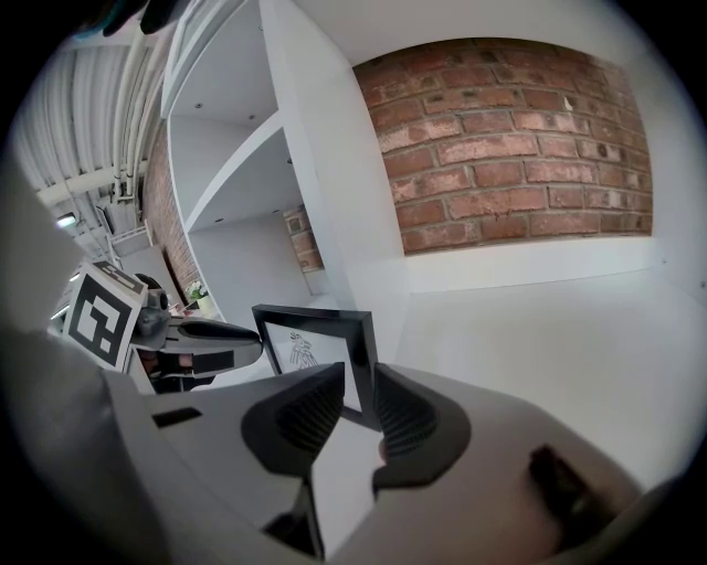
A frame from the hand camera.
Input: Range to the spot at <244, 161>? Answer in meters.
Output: 0.101 m
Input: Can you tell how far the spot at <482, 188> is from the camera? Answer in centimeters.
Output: 27.7 cm
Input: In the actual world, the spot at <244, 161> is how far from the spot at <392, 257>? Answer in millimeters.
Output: 194 mm
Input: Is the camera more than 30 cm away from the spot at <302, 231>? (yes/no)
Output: Yes
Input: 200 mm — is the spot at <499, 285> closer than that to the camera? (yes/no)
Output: No
